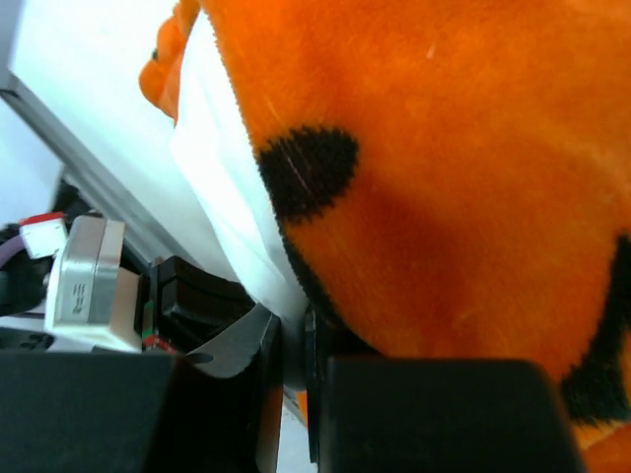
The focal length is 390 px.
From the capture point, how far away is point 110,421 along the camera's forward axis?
3.0 cm

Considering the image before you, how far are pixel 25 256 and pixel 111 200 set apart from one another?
0.430 feet

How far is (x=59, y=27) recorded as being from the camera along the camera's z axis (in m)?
0.481

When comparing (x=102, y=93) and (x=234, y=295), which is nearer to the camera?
(x=234, y=295)

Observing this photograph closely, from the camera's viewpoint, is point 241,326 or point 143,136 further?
point 143,136

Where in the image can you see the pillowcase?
[444, 177]

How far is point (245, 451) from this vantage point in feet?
0.236

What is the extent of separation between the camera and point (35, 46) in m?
0.511

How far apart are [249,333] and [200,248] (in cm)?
35.2

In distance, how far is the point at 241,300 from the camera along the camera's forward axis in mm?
266

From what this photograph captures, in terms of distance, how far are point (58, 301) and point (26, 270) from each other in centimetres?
25.9

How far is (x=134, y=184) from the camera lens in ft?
1.503

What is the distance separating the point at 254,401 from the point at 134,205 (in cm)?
44.8

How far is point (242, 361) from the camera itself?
70 mm

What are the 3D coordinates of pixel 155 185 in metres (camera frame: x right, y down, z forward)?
(-0.185, -0.065, 0.442)

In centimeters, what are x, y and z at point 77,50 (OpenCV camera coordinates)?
(-29.5, -23.7, 47.2)

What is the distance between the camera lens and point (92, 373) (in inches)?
1.29
